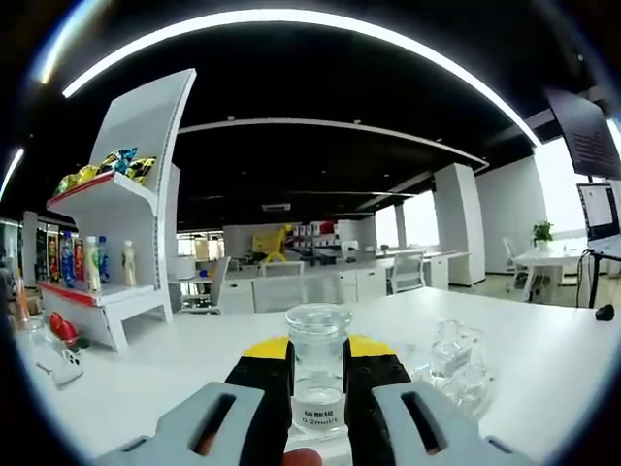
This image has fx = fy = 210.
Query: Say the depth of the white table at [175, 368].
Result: 33 centimetres.
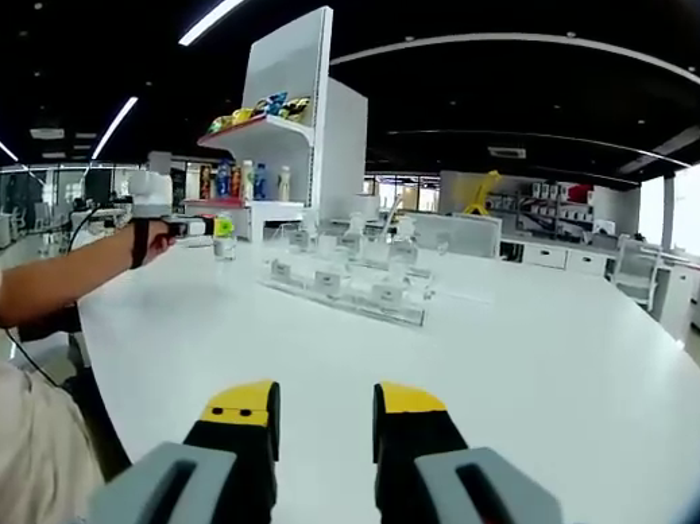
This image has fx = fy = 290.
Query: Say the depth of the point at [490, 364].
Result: 30 centimetres.
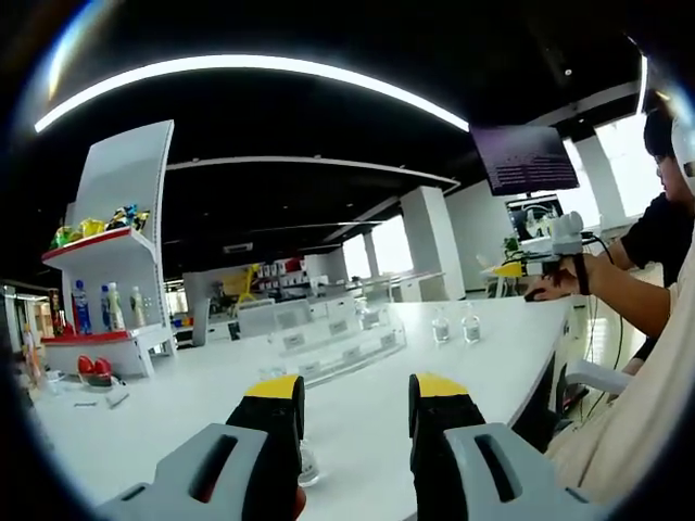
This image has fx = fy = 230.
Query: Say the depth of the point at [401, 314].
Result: 106 centimetres.
